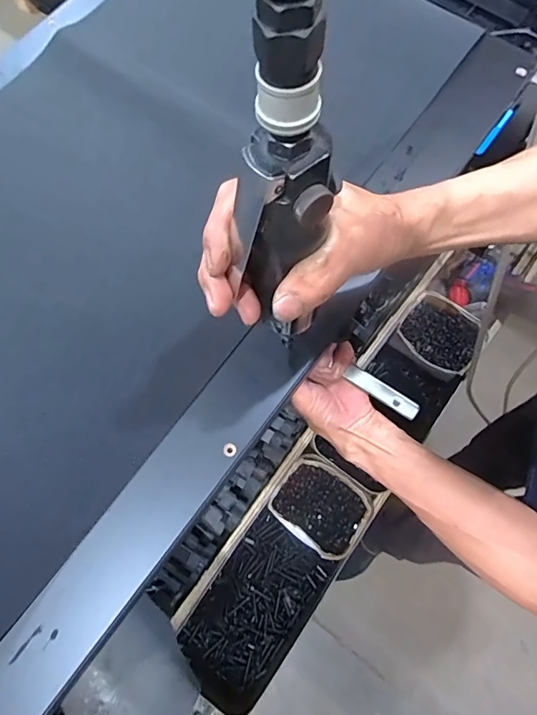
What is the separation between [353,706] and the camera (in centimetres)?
105.5

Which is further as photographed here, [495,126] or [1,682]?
[495,126]

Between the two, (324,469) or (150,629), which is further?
(324,469)

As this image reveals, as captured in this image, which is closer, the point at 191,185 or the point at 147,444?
the point at 147,444

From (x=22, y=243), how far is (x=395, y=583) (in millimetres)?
1192

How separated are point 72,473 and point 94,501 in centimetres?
3.8

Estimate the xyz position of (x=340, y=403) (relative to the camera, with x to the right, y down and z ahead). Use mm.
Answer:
(75, 48, 493)

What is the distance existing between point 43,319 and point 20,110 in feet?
0.719

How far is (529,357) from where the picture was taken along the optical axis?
0.953 meters

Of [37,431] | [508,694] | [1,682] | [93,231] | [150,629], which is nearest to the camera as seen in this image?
[1,682]

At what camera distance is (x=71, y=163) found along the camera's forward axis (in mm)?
496

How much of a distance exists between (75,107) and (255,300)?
367 mm

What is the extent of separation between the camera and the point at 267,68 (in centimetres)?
16.8

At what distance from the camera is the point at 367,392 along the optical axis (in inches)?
19.71

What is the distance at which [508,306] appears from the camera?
761 millimetres

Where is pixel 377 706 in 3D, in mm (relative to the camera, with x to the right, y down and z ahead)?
(247, 798, 1072)

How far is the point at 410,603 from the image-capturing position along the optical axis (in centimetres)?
120.9

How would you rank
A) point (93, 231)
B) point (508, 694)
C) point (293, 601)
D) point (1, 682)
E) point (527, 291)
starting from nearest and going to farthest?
point (1, 682) < point (93, 231) < point (293, 601) < point (527, 291) < point (508, 694)

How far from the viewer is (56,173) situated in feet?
1.607

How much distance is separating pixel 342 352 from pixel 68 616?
0.341 meters

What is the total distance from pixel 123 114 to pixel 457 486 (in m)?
0.526

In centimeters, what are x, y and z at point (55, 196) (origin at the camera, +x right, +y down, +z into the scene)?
(-23.0, -17.5, 48.9)

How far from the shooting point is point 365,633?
1.150 meters
